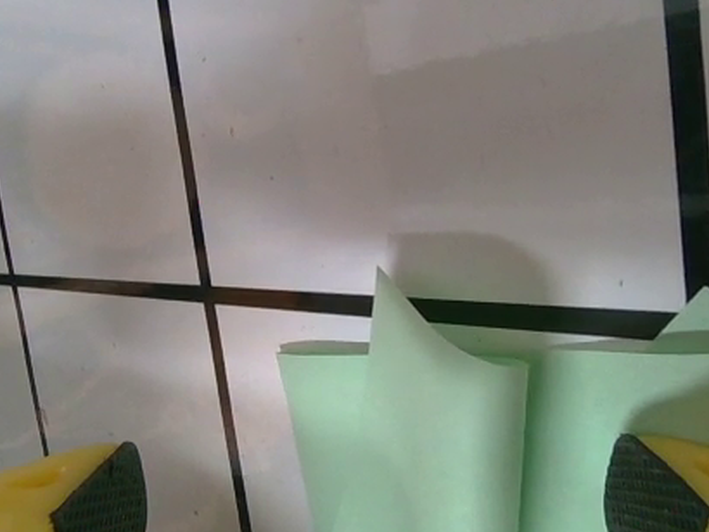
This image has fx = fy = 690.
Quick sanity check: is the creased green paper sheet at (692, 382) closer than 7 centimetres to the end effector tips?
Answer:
Yes.
